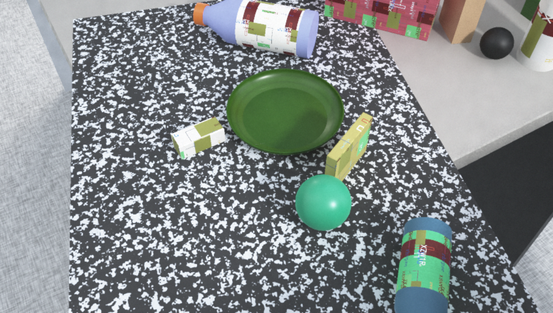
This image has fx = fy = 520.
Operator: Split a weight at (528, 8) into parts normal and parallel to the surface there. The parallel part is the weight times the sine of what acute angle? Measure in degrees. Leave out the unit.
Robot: 90
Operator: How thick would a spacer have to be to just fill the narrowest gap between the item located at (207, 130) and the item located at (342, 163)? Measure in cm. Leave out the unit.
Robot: 13
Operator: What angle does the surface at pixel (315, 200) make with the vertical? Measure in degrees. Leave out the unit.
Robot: 54
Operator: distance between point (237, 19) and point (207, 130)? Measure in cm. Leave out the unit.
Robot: 17
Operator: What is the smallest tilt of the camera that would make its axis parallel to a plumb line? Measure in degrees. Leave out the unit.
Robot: 39
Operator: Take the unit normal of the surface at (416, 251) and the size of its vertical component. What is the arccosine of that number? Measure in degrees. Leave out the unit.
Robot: 32
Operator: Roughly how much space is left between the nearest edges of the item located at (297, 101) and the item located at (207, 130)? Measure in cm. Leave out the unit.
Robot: 1
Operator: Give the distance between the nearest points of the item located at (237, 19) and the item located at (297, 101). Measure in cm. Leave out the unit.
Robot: 3
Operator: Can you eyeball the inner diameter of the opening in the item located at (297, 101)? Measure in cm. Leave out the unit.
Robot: 14
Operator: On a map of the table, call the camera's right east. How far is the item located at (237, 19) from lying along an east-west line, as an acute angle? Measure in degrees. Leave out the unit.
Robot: 17
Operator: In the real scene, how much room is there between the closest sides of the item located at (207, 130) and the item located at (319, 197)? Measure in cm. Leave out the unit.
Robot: 12
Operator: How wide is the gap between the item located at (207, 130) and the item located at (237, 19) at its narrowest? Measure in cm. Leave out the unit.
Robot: 14
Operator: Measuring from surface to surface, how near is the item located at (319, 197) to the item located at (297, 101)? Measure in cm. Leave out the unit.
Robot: 5
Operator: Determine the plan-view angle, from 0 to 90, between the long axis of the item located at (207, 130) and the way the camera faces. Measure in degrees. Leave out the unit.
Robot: 59
